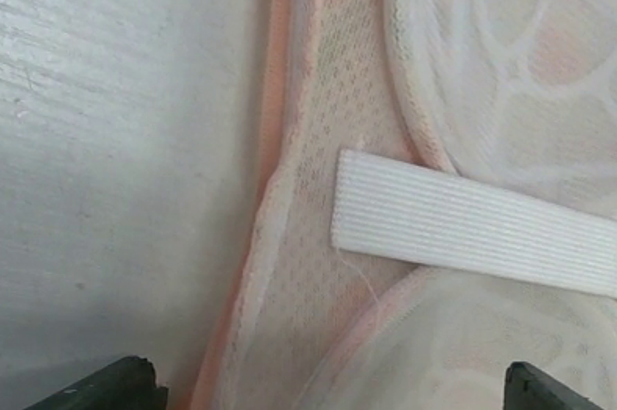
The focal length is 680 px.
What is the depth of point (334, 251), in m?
0.170
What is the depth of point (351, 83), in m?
0.168
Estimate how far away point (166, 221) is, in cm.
14.8
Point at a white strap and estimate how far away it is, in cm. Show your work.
Position in the image: (420, 216)
Opposite edges: (485, 272), (501, 189)
Span in the image = √((501 - 485)² + (272 - 189)²) = 85 px
Actual span ≈ 2.4 cm
Depth = focal length × actual span / span in the image = 680 × 2.4 / 85 = 19.2 cm
